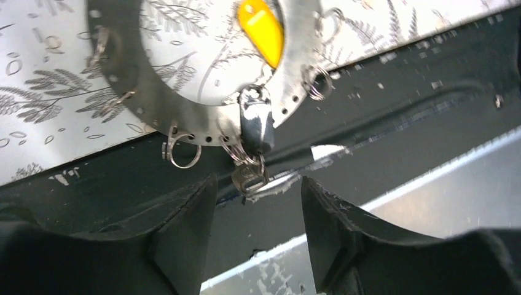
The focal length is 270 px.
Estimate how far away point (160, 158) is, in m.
0.173
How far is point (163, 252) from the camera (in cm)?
7.4
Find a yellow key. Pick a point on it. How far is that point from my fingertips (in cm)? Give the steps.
Where the fingertips would meet: at (257, 183), depth ≈ 14.9 cm
Yellow key: at (259, 24), depth ≈ 16.5 cm
Ahead = object depth - fingertip depth = 16.5 - 14.9 = 1.6 cm
Right of the fingertips ≈ 0.1 cm
Down from the fingertips ≈ -9.8 cm
Straight-line distance = √(ahead² + right² + down²) = √(1.6² + 0.1² + (-9.8)²) = 9.9 cm
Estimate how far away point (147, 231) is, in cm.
7.2
